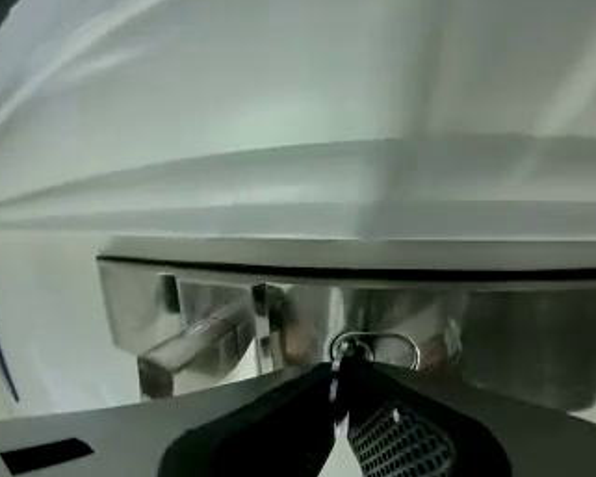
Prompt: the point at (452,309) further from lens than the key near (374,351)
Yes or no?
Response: No

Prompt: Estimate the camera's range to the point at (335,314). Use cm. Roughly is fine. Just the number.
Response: 12

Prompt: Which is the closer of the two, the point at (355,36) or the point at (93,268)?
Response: point at (355,36)

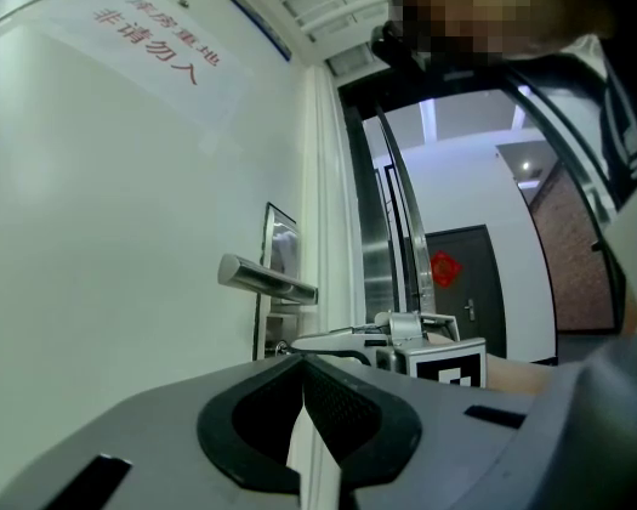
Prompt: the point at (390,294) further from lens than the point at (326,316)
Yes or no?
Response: Yes

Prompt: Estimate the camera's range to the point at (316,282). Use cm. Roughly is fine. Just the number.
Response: 28

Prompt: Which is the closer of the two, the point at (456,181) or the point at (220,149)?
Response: point at (220,149)

